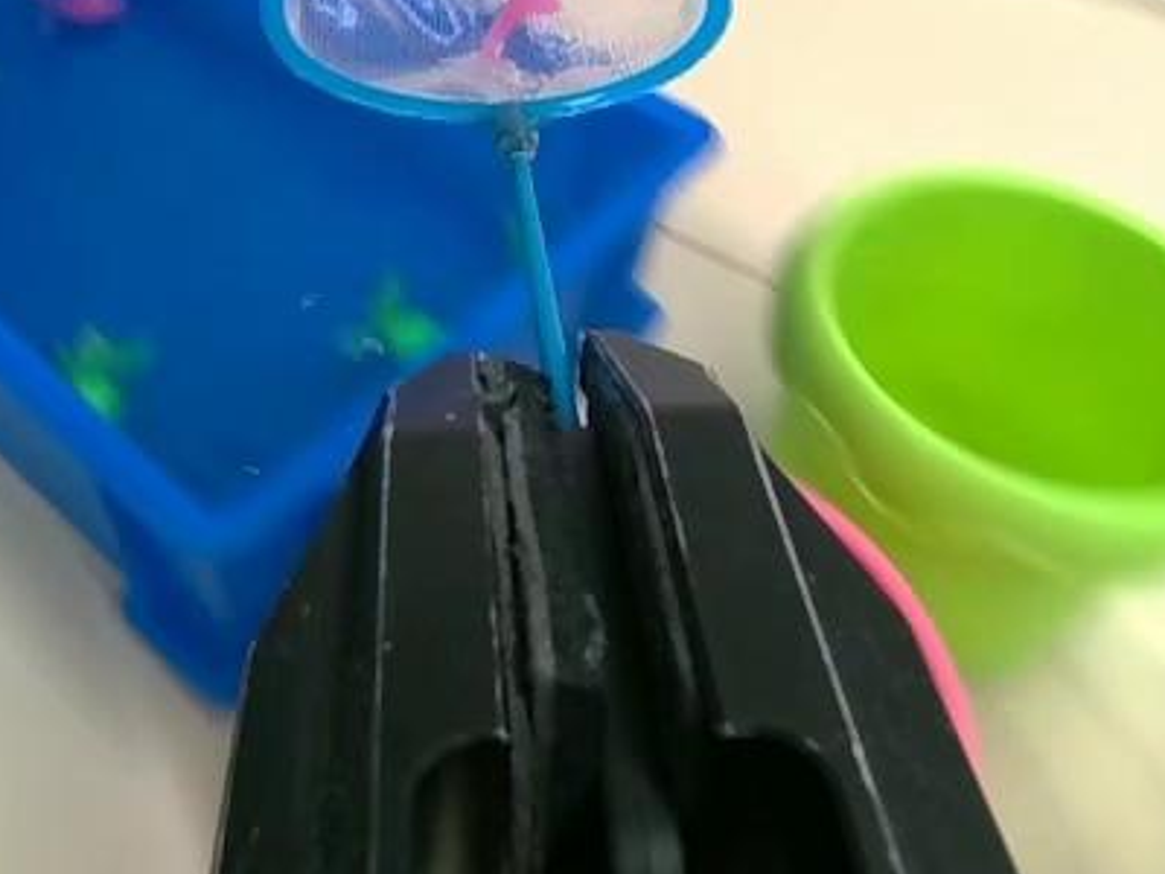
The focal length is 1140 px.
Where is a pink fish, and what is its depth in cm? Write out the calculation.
Pixel: (88, 4)
Edges: (38, 3), (125, 7)
Size in the image = √((125 − 38)² + (7 − 3)²) = 87 px
Physical size ≈ 3.3 cm
Depth = focal length × physical size / size in the image = 1140 × 3.3 / 87 = 43.2 cm
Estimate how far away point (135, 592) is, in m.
0.275
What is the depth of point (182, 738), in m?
0.273
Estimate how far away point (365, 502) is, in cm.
6.9
